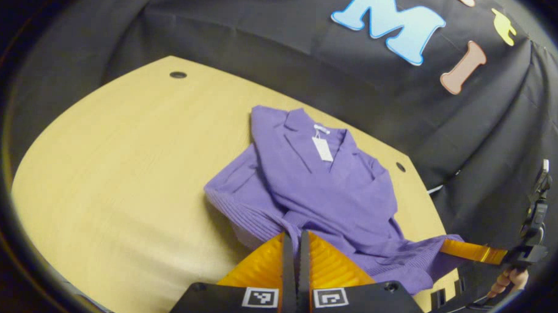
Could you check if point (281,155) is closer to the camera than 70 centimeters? yes
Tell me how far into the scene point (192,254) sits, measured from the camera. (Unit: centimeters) 23.9 centimeters
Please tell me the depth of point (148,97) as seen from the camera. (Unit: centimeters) 43.9 centimeters
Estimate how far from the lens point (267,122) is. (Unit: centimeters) 51.0 centimeters
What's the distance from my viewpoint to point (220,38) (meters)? 0.653 meters
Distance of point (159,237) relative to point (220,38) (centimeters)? 81.8 centimeters
